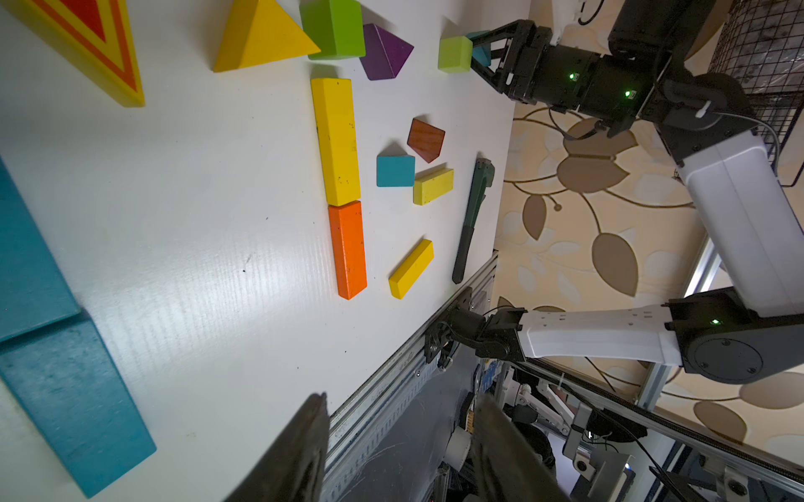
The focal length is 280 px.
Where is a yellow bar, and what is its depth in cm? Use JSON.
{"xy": [333, 105], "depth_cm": 21.5}
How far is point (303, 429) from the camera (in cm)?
7.6
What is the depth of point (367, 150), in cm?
27.4
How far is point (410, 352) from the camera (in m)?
0.457
